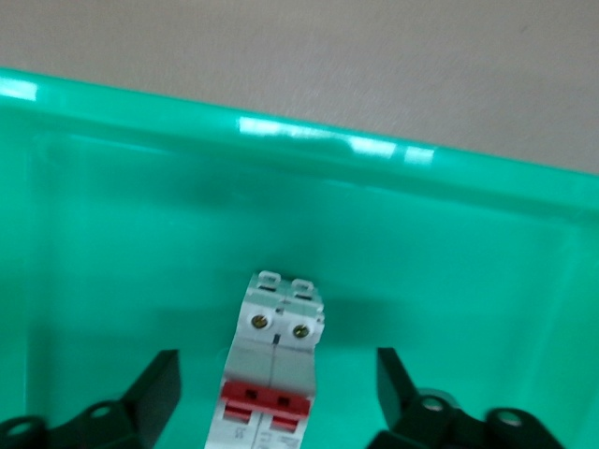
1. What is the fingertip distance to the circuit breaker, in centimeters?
2.9
